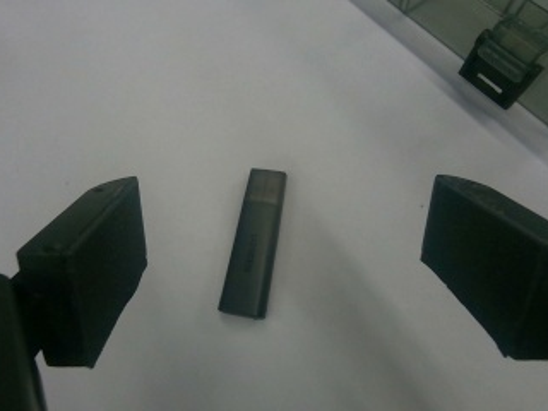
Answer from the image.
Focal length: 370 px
What is the distance between the camera and the point at (100, 59)? Round it.
approximately 20 centimeters
What is the distance between the camera and the small dark USB stick located at (254, 242)? Round it.
approximately 15 centimeters
What is the distance between the camera and the point at (435, 290)? Round it.
approximately 14 centimeters
What is the distance between the camera and the point at (117, 240)? Round it.
approximately 8 centimeters
What is the distance between the camera and the point at (348, 350)? Round it.
approximately 14 centimeters
What is the distance between the camera and the point at (374, 201)? Round it.
approximately 16 centimeters
camera to the point at (269, 154) distance pls
Round it.
approximately 17 centimeters
